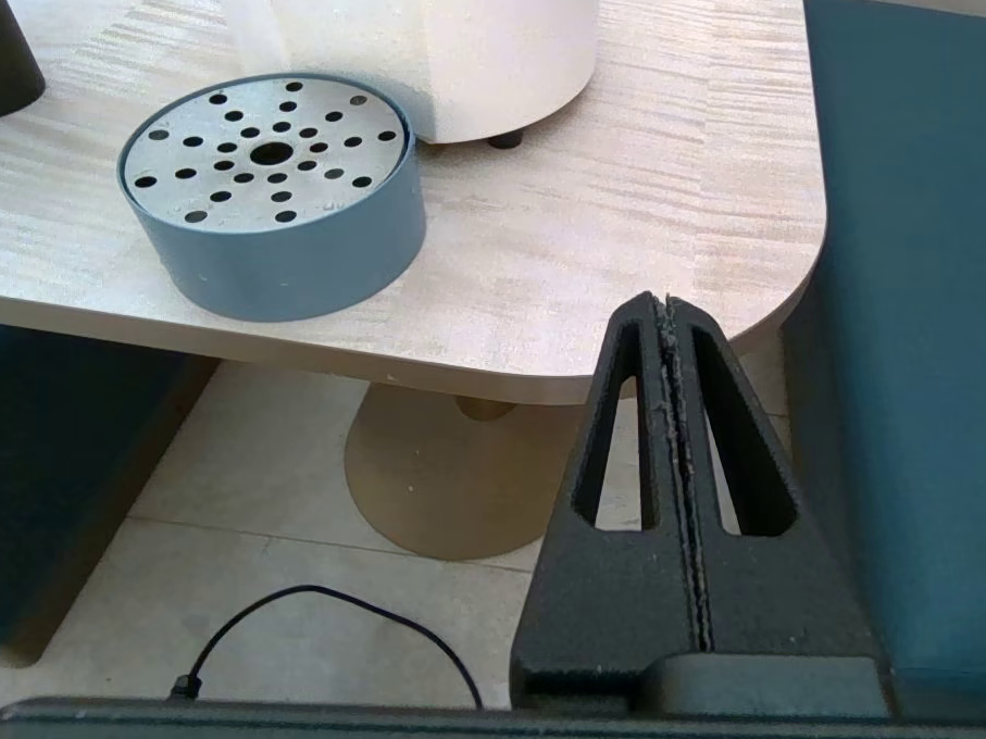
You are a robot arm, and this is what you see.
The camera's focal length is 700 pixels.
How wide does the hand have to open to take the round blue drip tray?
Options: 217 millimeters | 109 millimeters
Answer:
109 millimeters
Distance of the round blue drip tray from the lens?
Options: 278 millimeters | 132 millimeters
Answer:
278 millimeters
